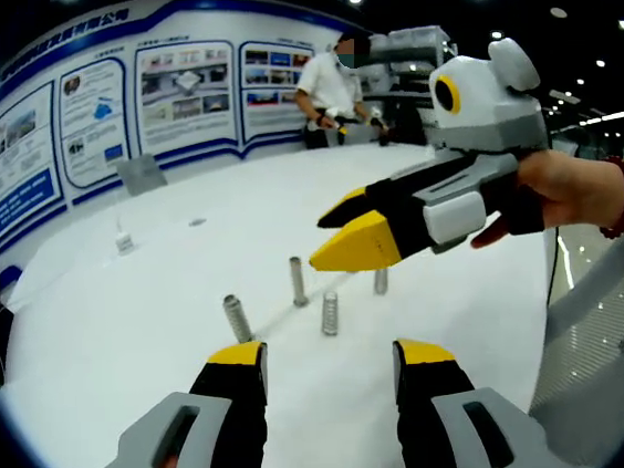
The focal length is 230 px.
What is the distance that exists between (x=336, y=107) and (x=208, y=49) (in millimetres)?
1414

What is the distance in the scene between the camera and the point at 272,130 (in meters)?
2.325

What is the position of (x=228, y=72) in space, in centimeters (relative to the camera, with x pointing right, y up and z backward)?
(-82.0, 152.8, -174.6)

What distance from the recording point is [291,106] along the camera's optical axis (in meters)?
2.344

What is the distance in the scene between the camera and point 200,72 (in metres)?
1.580

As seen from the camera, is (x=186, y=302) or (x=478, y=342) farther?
(x=186, y=302)

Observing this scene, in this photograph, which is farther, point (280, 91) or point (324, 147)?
point (280, 91)

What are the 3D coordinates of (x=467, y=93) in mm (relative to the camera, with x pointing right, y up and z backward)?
(88, 81, -95)

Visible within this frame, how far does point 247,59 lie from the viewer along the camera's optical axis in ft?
5.873

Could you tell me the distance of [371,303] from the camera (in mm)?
241

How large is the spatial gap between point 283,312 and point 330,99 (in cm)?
156.2

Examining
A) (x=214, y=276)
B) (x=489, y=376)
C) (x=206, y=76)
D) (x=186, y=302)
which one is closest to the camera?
(x=489, y=376)

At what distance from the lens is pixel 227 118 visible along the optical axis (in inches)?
76.99

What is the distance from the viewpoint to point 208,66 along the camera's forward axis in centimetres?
159.7

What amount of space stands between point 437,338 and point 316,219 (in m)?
0.311

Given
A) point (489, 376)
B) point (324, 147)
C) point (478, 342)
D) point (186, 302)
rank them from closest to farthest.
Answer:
1. point (489, 376)
2. point (478, 342)
3. point (186, 302)
4. point (324, 147)

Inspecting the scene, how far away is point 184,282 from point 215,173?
80.2 centimetres

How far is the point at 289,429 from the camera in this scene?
0.413ft

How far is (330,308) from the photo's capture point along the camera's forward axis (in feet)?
0.748

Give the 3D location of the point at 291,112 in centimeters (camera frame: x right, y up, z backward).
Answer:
(-24.5, 136.4, -238.1)

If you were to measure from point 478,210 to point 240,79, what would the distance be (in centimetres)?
244.1

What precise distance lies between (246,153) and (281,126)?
50.8cm

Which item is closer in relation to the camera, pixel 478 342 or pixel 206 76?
pixel 478 342
